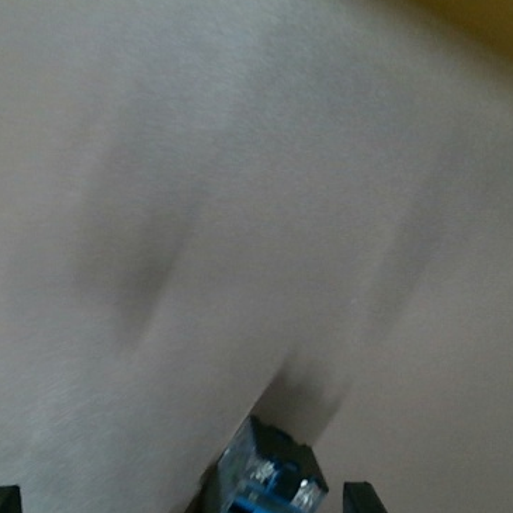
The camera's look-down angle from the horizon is 80 degrees.
